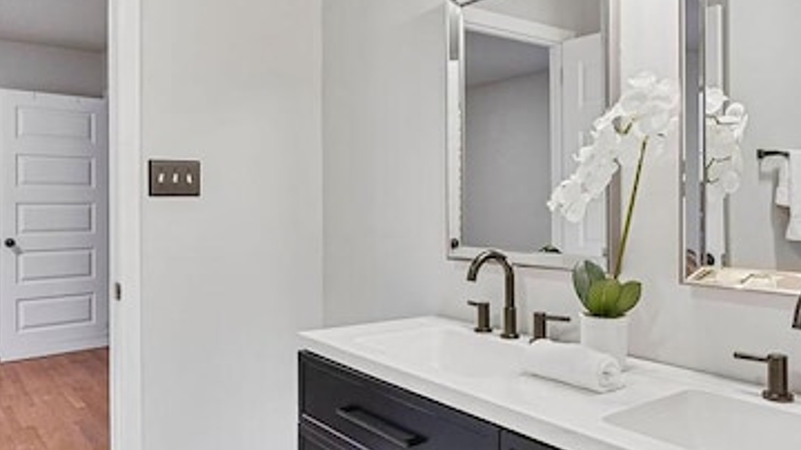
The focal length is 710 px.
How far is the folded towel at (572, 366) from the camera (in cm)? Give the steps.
Edge pixels: (523, 351), (623, 379)
Real span: about 19.9 cm
Span in pixels = sqrt((623 - 523)^2 + (379 - 351)^2) = 104 px
Depth = focal length * real span / span in pixels = 710 * 19.9 / 104 = 135.9 cm
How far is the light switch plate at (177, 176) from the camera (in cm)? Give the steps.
Edge pixels: (146, 178), (201, 178)
Real span: about 18.3 cm
Span in pixels = 201 - 146 = 55 px
Depth = focal length * real span / span in pixels = 710 * 18.3 / 55 = 236.2 cm
